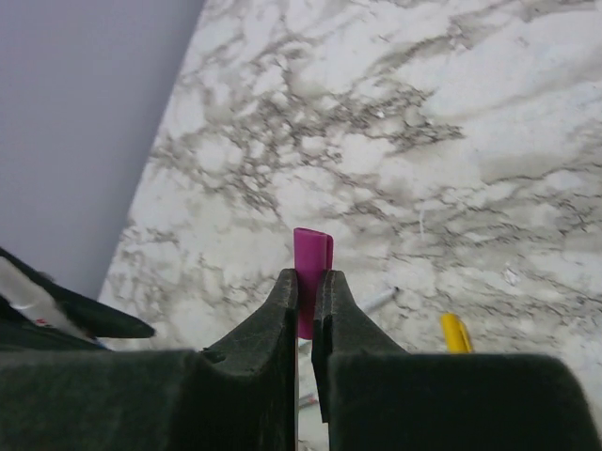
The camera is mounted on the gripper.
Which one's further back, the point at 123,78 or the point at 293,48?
the point at 123,78
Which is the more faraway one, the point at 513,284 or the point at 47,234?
the point at 47,234
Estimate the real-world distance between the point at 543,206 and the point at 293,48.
0.363 m
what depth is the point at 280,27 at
0.538 m
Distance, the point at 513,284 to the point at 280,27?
0.442 m
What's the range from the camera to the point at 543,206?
0.257 m
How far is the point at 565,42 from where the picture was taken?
0.275 m
